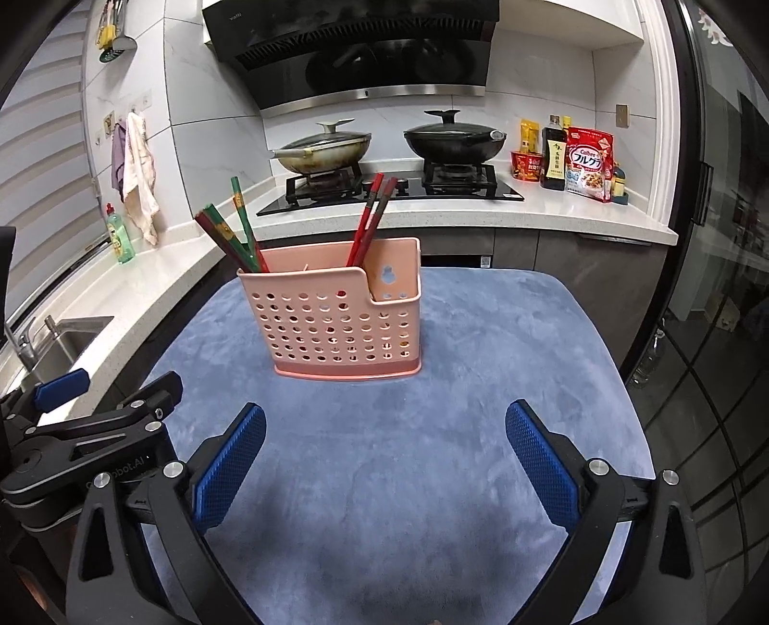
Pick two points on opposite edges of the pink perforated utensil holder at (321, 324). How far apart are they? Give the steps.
Actual size ≈ 15.9 cm
Opposite edges: (327, 243), (336, 379)
Size in the image = √((336 − 327)² + (379 − 243)²) = 136 px
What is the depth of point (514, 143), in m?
0.987
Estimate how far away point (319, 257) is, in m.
0.322
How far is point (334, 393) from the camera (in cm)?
33.3
